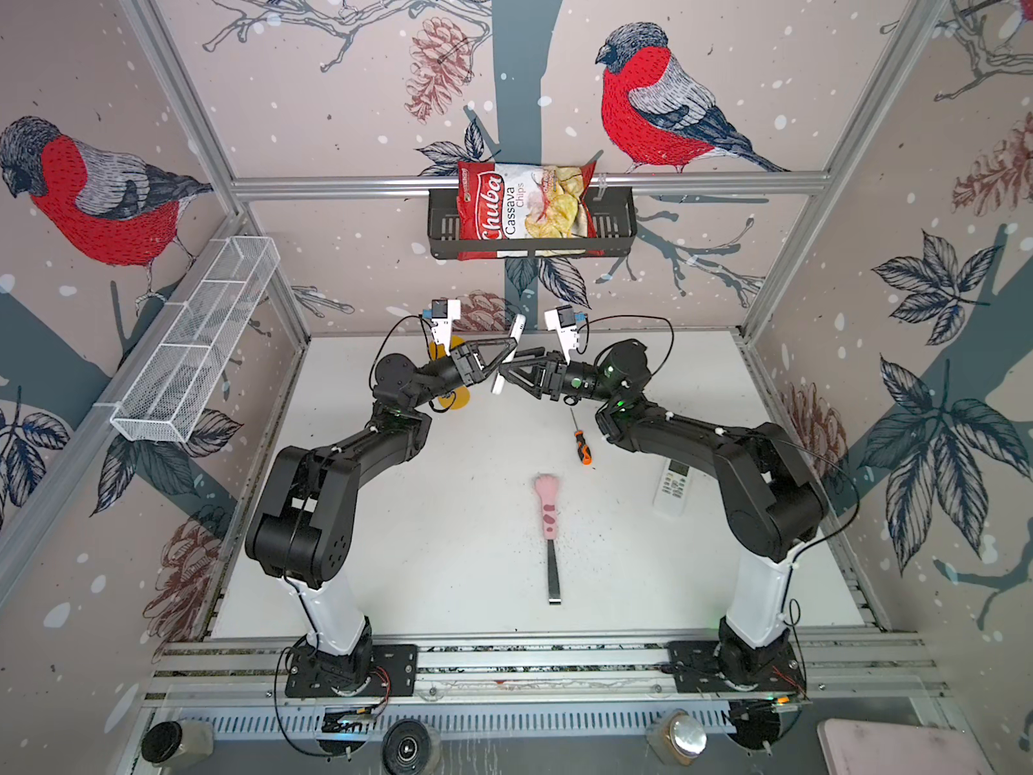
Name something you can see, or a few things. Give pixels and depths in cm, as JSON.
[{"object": "white battery cover", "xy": [533, 469], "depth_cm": 98.3}]
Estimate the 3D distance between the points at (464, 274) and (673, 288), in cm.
52.8
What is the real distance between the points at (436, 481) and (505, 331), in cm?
47.1
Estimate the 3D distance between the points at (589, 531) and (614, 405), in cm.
30.3
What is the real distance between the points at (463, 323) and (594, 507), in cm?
59.9
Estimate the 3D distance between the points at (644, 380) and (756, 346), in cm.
76.4
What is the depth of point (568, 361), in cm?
74.2
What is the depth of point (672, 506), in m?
0.920
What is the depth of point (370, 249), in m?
1.096
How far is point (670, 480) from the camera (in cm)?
94.8
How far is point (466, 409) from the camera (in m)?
1.091
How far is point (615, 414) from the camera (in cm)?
74.0
